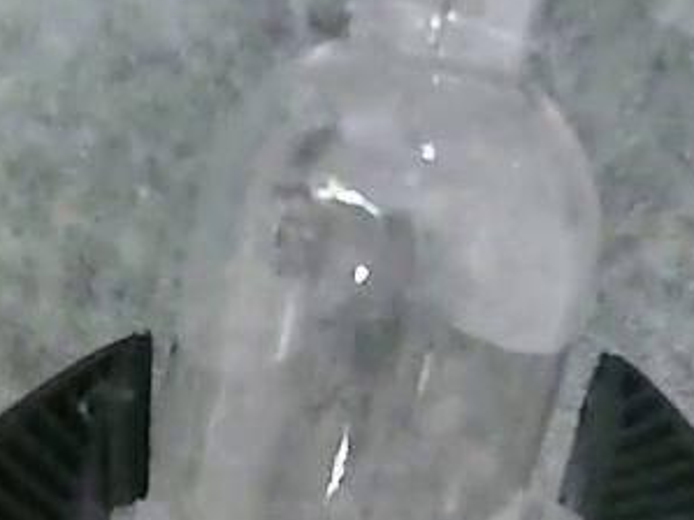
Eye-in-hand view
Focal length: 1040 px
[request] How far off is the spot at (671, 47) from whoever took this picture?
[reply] 0.13 m
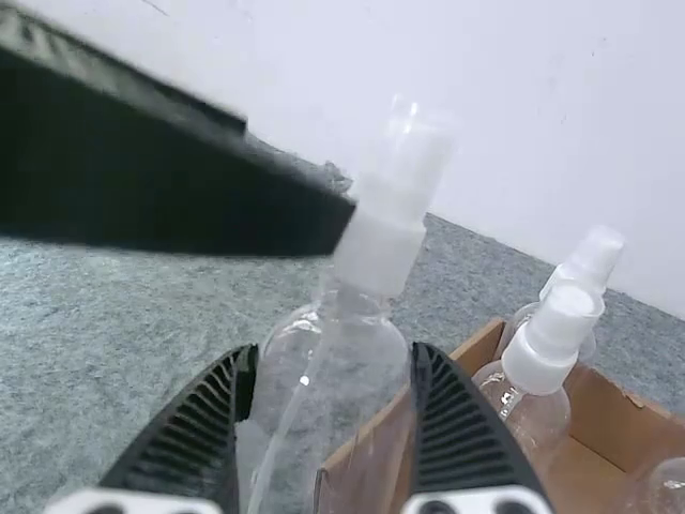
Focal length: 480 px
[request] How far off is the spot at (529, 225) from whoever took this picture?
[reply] 0.50 m
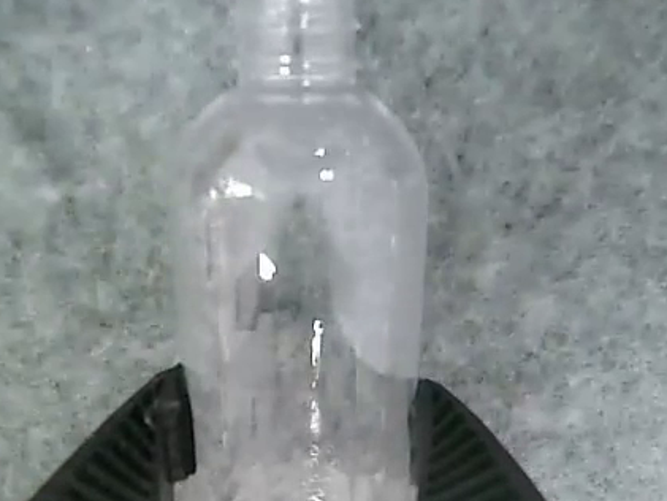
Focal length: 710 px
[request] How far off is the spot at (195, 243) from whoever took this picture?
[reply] 0.12 m
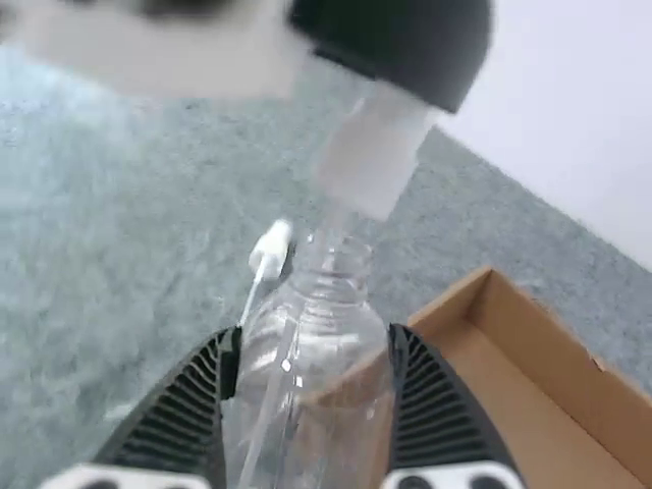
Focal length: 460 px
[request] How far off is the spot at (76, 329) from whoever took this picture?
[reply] 0.27 m
